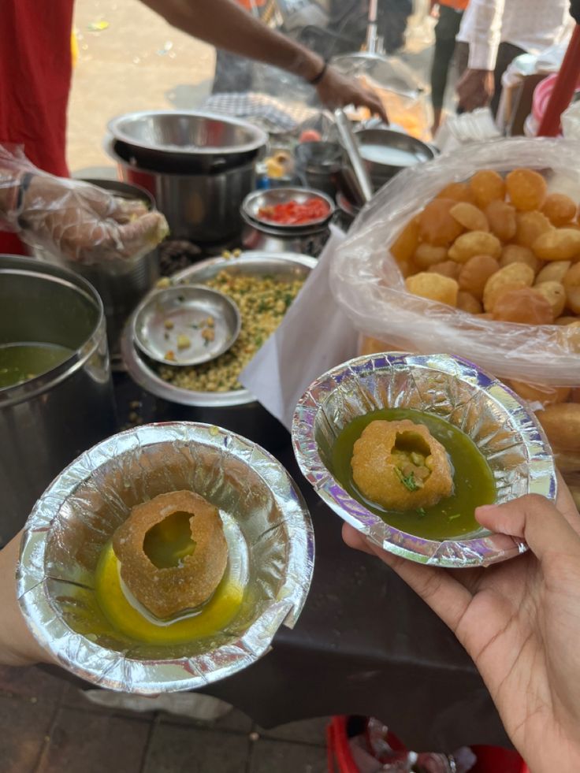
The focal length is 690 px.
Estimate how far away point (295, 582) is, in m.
0.280
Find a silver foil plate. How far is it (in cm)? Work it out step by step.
Pixel: (111, 503)
Endpoints: (21, 609), (303, 500)
Span in the image = √((303 − 21)² + (609 − 500)²) = 302 px
Real span ≈ 12.8 cm
Depth = focal length × real span / span in the image = 690 × 12.8 / 302 = 29.2 cm
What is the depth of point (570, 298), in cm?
37.7
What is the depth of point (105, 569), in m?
0.301
